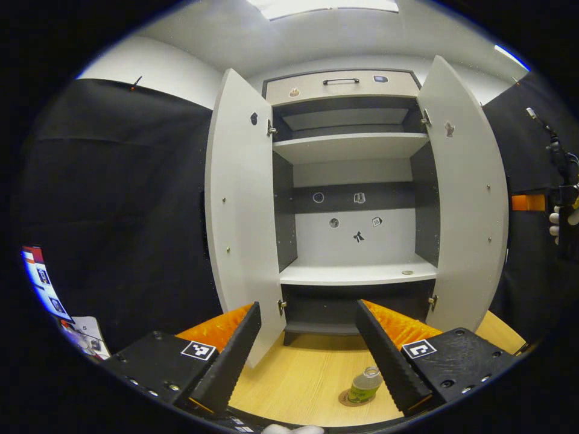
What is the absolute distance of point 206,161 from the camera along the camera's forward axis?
285 millimetres

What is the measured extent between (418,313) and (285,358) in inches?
18.29

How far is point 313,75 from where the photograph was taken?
0.449 m

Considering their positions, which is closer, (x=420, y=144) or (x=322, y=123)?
(x=420, y=144)

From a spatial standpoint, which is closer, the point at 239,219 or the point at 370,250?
the point at 239,219

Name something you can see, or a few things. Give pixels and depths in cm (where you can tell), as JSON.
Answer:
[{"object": "round coaster", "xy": [344, 399]}, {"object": "grey cabinet", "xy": [354, 274], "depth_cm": 51.1}, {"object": "small green-labelled bottle", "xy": [365, 386]}]

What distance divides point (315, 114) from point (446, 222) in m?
0.557

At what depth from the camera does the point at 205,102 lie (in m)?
0.969

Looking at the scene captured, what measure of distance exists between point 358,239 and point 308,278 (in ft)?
0.966

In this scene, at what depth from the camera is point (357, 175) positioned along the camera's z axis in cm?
68.2

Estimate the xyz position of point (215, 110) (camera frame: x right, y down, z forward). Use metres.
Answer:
(-0.139, -0.219, 0.282)

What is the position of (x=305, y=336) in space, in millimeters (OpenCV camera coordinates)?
(47, 500, 582)

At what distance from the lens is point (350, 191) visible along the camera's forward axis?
0.692m

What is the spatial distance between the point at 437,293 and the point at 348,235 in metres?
0.407

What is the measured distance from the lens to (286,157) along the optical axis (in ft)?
2.123

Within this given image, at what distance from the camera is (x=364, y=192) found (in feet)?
2.221

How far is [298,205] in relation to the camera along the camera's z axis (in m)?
0.754

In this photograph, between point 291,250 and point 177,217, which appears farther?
point 177,217
